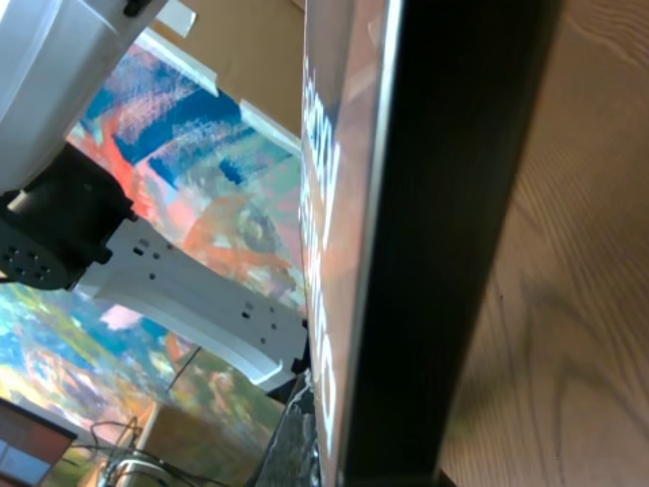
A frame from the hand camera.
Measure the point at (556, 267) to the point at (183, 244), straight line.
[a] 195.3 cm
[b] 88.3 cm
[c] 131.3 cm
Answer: b
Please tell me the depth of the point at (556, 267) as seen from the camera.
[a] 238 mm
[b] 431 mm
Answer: b
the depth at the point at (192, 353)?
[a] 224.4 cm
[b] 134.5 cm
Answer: b
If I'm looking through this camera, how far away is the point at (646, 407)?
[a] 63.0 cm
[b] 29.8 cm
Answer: b
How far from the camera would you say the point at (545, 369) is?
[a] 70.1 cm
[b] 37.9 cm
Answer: b
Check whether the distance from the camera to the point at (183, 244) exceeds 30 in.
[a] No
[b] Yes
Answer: b
